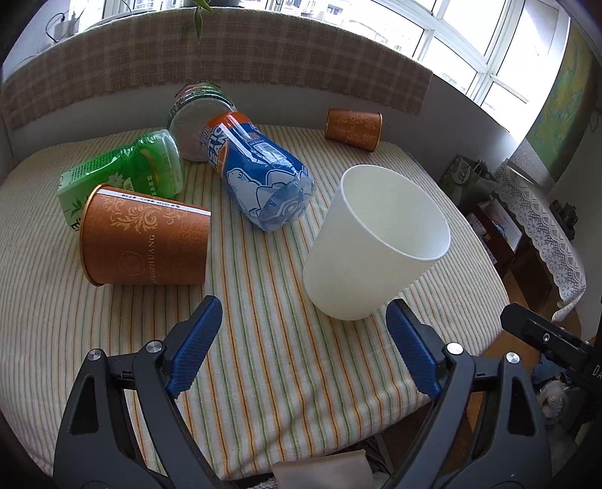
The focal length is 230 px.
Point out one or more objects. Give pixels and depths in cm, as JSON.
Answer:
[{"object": "striped cloth", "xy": [263, 357], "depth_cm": 14.1}, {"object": "white cup", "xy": [376, 248], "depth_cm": 10.2}, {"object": "jar", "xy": [195, 120], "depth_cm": 20.1}, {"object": "blue bottle", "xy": [259, 176], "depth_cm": 16.8}, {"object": "green bottle", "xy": [123, 174], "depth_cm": 14.2}]

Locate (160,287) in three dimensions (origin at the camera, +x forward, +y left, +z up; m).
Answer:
(0.150, 0.107, -0.037)

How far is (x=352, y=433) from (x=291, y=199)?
183mm

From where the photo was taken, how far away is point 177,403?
104mm

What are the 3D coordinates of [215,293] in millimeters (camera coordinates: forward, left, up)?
(161, 64, -41)

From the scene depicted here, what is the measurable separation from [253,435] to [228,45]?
0.453 meters

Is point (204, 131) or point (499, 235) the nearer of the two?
point (204, 131)

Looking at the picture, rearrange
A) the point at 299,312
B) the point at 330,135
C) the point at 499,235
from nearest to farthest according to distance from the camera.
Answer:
the point at 299,312, the point at 330,135, the point at 499,235

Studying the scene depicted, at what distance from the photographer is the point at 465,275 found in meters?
0.247

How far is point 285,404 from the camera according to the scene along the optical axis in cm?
12.2

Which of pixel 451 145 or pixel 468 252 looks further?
pixel 451 145

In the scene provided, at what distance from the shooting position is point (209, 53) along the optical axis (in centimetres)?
25.2

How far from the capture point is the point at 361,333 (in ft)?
0.557

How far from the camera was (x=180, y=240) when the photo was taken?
123mm

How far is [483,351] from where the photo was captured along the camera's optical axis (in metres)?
0.181

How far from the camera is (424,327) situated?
0.082 m

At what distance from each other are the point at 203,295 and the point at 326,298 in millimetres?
90

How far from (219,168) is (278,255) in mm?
98
